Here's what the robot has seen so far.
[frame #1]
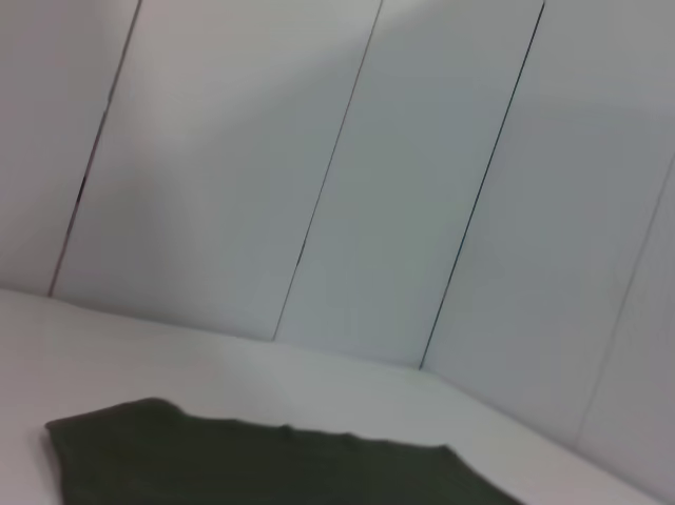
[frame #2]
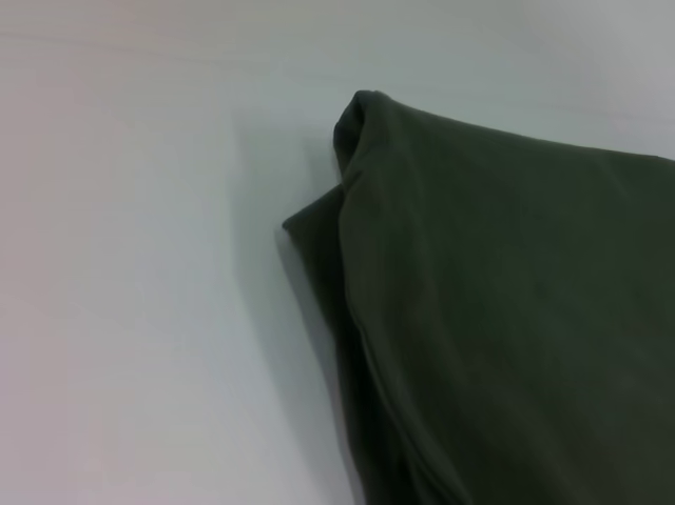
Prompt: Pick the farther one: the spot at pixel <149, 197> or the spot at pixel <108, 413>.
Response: The spot at pixel <149, 197>

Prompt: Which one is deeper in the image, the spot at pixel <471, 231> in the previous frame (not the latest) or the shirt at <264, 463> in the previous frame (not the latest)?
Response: The spot at pixel <471, 231> in the previous frame (not the latest)

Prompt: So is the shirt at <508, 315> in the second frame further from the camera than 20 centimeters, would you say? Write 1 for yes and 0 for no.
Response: 1

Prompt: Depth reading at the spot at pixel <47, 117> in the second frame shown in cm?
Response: 26.9 centimeters

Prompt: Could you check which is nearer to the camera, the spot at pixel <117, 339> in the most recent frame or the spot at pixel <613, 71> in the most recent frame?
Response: The spot at pixel <117, 339> in the most recent frame

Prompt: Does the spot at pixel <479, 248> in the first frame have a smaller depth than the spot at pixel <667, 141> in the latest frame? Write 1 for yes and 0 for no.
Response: 0

